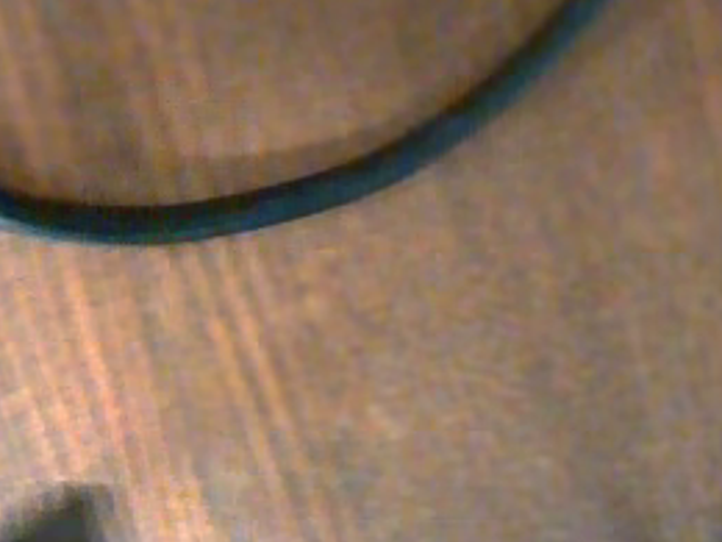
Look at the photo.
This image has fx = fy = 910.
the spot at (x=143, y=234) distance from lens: 13.4 cm
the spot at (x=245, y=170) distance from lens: 13.7 cm
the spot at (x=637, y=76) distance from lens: 15.1 cm
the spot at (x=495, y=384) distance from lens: 15.2 cm
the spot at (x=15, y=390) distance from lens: 13.3 cm
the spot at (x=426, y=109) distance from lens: 14.3 cm
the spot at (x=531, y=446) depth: 15.5 cm
